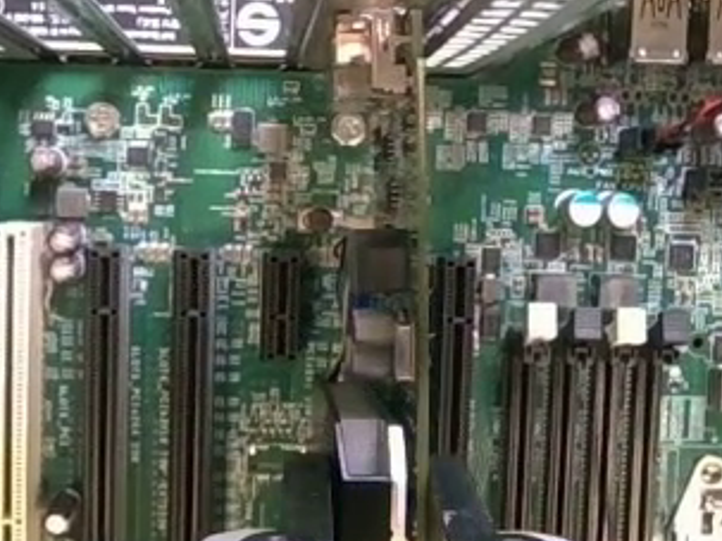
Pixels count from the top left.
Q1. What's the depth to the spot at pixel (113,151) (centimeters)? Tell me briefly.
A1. That's 21.8 cm.

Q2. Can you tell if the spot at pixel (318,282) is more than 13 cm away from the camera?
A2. yep

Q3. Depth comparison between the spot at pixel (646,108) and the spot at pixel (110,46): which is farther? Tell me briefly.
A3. The spot at pixel (646,108) is deeper.

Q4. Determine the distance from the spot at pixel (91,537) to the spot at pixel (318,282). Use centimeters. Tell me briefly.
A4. Estimated: 8.0 cm.

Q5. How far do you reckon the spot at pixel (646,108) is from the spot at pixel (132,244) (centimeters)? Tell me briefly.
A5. Around 12.8 cm.

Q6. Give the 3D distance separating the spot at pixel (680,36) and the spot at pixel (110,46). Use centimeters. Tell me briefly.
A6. Around 12.7 cm.

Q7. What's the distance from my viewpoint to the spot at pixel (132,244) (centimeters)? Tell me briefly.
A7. It's 22.0 cm away.

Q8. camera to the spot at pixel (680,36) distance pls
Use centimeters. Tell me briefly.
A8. I'd estimate 21.4 cm.

